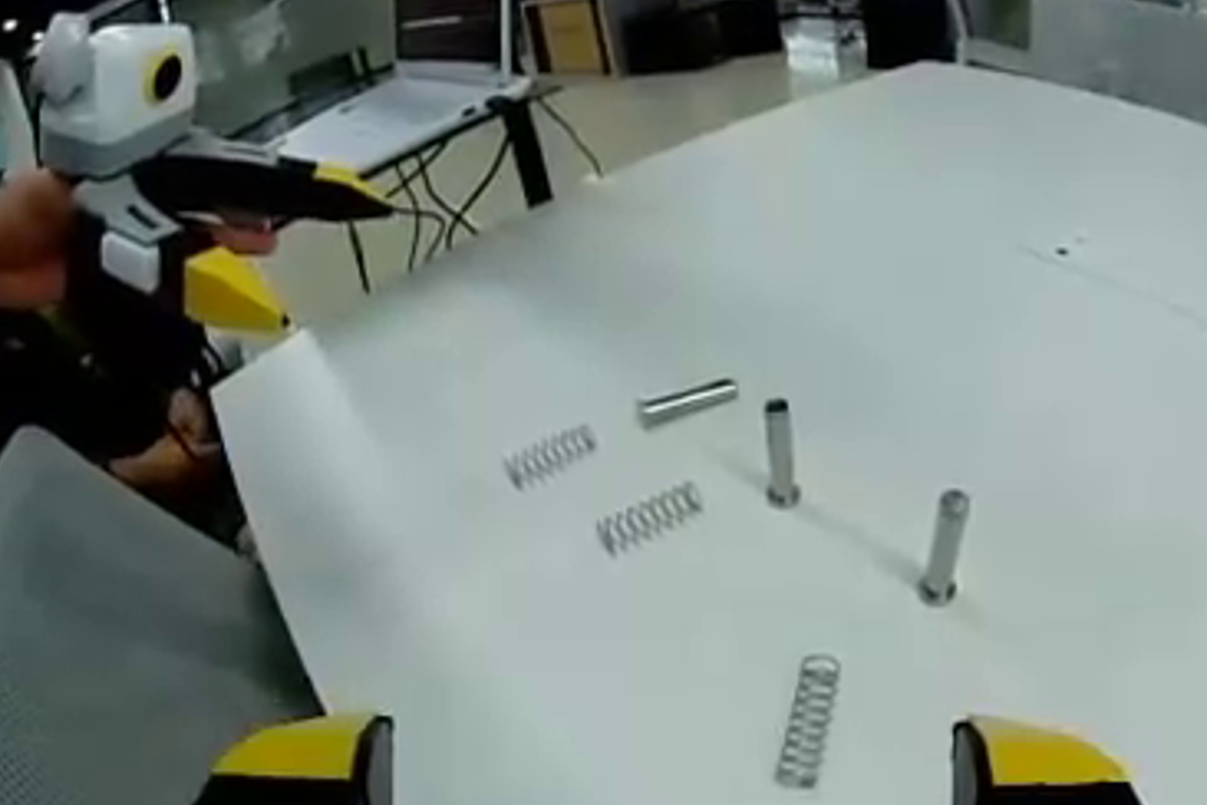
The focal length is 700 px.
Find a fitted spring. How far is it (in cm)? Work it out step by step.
Position in the image: (671, 509)
Opposite edges: (601, 541), (700, 496)
Size in the image = √((700 - 601)² + (541 - 496)²) = 109 px
Actual size ≈ 5.5 cm
Distance from the camera = focal length × actual size / size in the image = 700 × 5.5 / 109 = 35.3 cm
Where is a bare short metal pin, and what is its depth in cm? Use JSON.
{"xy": [941, 575], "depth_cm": 27.1}
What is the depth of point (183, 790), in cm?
22.2
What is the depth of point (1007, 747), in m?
0.074
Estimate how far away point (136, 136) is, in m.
0.233
